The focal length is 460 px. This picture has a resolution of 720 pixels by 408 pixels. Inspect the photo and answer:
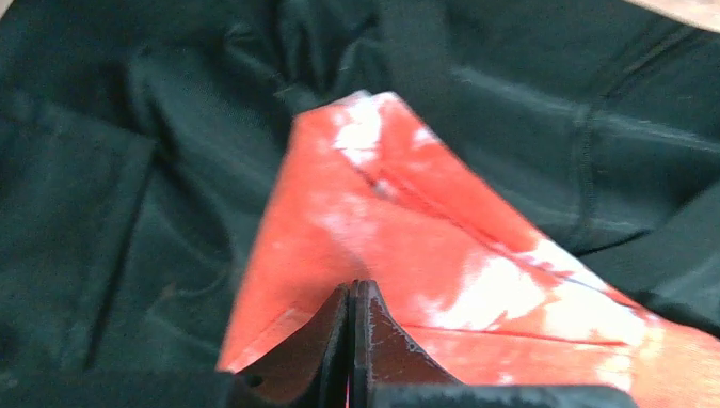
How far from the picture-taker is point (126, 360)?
17.1 cm

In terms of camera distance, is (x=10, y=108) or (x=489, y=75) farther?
(x=489, y=75)

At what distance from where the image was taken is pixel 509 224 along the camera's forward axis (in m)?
0.167

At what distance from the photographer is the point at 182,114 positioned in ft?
0.573

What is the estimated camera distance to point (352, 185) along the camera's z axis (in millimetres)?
155

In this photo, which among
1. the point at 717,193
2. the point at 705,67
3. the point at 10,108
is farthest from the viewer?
the point at 717,193

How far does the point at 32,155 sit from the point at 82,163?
0.63 inches

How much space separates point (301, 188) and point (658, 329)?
14.1cm

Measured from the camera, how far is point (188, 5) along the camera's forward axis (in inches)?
6.22

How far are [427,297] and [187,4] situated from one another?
126 mm

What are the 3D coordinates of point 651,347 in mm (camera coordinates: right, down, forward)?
(106, 52, 160)

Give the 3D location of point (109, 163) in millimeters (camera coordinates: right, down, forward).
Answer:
(-84, -13, 157)

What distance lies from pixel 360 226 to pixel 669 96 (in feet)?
0.425

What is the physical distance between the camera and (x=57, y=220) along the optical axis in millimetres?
144

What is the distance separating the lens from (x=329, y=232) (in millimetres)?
149

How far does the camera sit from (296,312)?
14.6cm

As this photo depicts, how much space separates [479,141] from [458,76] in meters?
0.026

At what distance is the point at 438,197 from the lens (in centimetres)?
16.7

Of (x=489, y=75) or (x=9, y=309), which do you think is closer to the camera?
(x=9, y=309)

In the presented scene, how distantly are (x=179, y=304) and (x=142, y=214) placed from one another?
0.038 metres

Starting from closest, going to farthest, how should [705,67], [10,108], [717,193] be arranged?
[10,108]
[705,67]
[717,193]

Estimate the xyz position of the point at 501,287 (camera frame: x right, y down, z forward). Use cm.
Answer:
(4.8, 2.8, 15.3)
